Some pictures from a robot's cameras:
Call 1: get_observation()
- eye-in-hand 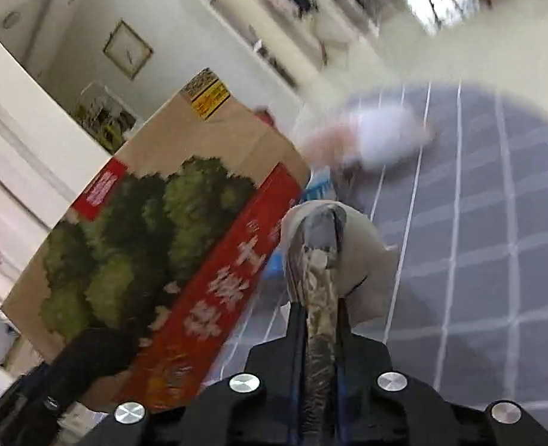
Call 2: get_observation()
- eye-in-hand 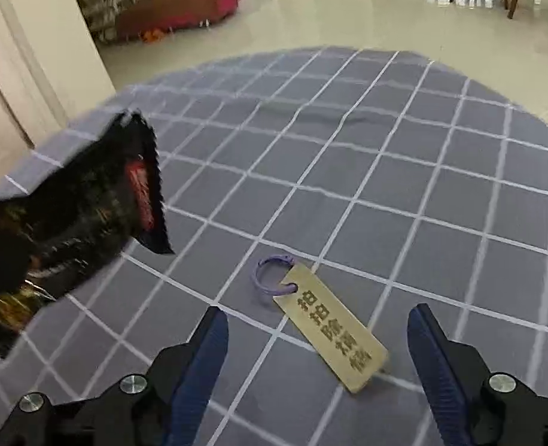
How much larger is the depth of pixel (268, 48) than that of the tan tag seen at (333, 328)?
1.93 m
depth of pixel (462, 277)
0.13 m
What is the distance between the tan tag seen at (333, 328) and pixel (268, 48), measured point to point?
2.21 m
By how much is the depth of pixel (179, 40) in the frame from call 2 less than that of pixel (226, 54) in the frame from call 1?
0.42 m
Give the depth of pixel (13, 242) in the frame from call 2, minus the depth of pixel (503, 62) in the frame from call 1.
-1.41 m
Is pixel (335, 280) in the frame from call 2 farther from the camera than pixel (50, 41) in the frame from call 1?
No
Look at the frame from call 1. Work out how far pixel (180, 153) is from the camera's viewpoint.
0.16 m
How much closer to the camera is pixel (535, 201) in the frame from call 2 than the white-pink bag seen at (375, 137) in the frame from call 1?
0.10 m
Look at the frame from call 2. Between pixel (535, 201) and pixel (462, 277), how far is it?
0.06 m
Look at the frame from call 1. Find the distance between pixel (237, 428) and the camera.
0.07 m
